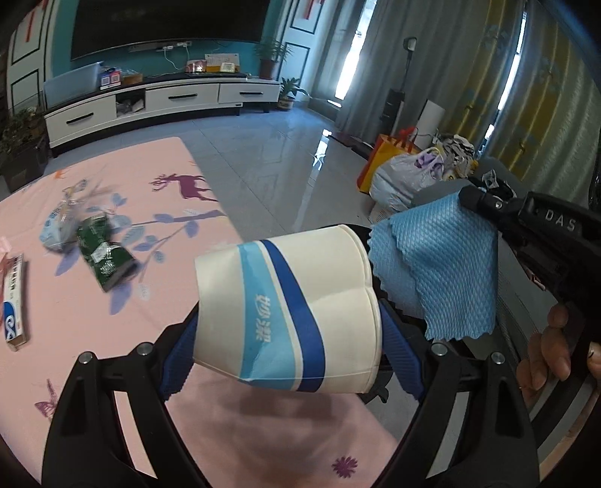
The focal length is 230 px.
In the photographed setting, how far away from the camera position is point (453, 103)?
1.19 m

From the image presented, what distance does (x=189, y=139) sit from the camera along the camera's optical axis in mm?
1329

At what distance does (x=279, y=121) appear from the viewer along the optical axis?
1.87 meters

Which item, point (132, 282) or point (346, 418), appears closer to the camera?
point (346, 418)

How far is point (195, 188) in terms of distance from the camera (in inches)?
13.41

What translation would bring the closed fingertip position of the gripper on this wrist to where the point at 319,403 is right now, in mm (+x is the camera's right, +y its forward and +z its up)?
(26, 44, -115)

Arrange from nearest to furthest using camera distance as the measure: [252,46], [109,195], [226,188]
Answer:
[109,195] → [226,188] → [252,46]

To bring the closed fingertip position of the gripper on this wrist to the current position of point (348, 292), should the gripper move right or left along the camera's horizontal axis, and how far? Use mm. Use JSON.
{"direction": "right", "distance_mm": 27}

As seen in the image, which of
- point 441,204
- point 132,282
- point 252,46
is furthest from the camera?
point 252,46

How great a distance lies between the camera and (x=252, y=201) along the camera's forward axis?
101.3 cm

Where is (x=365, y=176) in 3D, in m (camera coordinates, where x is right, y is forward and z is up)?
(0.423, 1.241, 0.375)

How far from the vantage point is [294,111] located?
7.374 feet

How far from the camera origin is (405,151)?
111.7 centimetres

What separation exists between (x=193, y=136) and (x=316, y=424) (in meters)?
1.66

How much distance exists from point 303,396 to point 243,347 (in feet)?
0.46

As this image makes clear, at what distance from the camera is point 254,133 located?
1572 millimetres

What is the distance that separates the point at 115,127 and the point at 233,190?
48.41 inches

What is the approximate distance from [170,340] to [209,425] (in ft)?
0.44

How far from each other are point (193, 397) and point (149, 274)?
142 millimetres

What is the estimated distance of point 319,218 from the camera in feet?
3.40

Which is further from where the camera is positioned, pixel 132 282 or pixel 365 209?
pixel 365 209

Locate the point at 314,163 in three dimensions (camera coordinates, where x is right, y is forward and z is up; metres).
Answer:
(0.151, 1.427, 0.507)

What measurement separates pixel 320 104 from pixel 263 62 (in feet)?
2.96

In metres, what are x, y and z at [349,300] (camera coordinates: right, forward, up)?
(0.027, 0.102, -0.027)

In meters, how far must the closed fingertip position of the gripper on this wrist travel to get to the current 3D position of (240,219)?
0.82

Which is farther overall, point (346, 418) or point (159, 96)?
point (159, 96)

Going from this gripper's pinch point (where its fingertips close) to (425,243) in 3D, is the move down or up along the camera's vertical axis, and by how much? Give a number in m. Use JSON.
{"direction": "up", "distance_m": 0.034}
